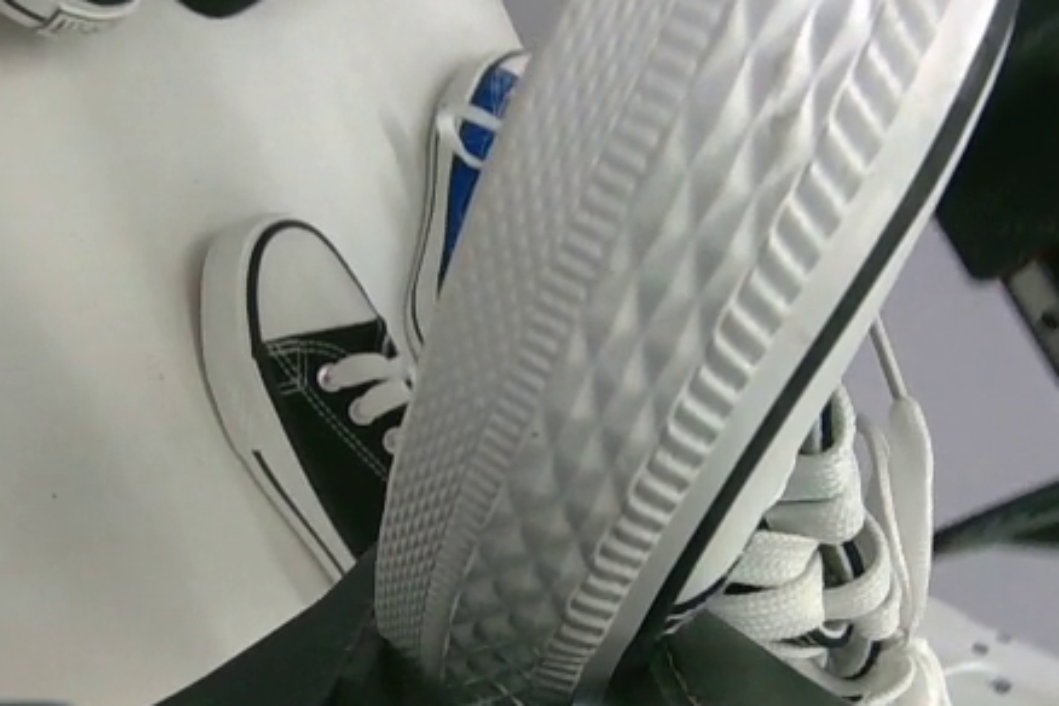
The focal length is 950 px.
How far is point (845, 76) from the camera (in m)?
0.064
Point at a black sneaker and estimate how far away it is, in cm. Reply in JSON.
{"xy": [308, 371], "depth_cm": 34.5}
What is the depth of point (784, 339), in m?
0.072
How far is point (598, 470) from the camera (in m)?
0.077
